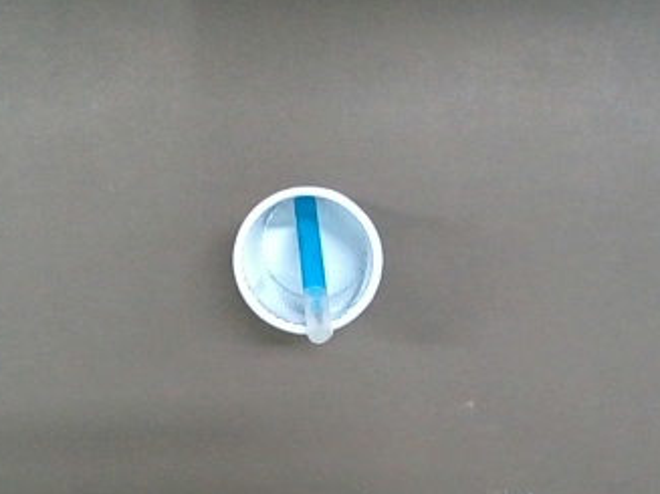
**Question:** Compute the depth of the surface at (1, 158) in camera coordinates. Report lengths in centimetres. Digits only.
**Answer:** 58.9

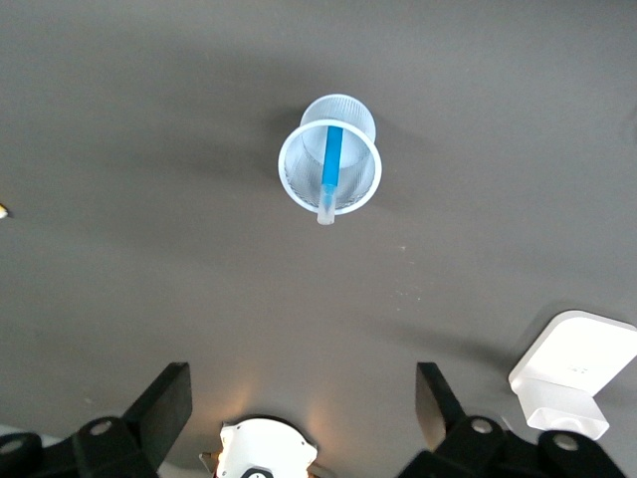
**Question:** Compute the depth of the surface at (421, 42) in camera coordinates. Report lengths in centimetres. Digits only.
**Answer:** 36.5

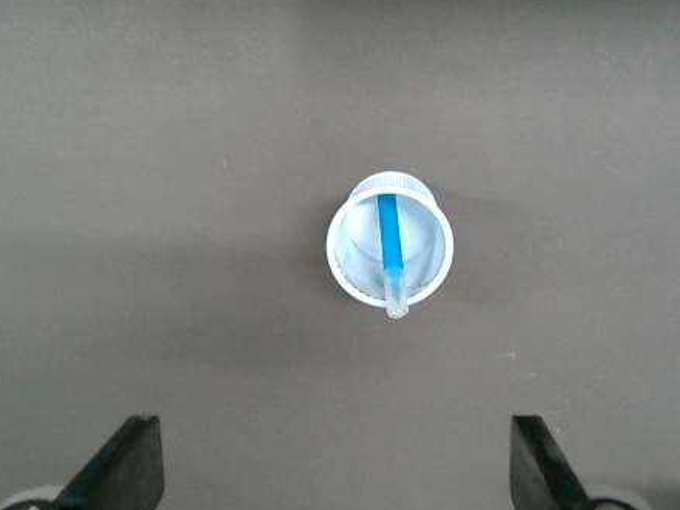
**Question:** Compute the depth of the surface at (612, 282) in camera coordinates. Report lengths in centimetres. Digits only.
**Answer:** 51.4

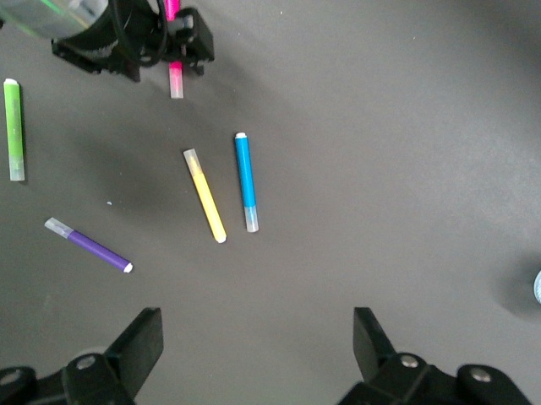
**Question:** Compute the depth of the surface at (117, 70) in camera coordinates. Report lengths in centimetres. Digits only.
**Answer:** 29.6

